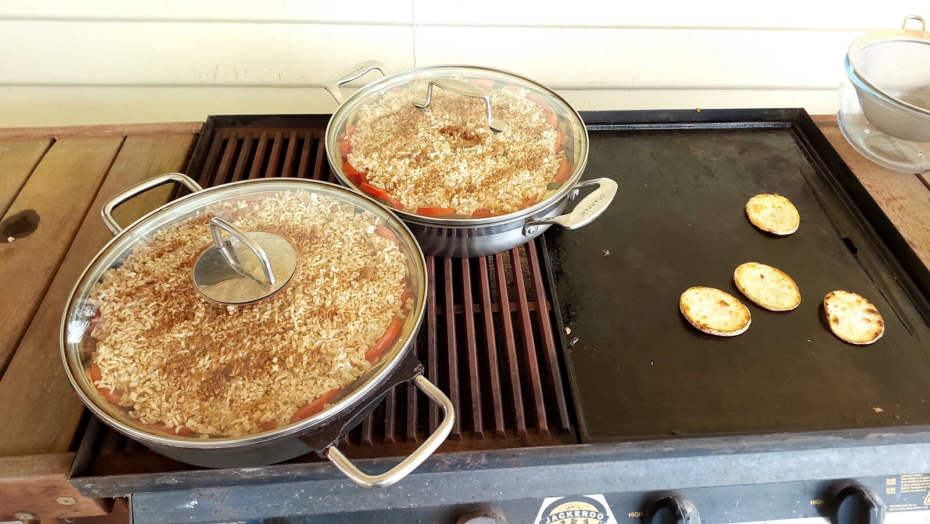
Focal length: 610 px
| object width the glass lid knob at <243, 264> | 8.5 centimetres |
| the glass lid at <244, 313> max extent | 29.6 centimetres |
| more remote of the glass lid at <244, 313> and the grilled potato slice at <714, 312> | the grilled potato slice |
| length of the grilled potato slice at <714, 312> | 7.2 centimetres |
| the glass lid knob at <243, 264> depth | 50.4 centimetres |
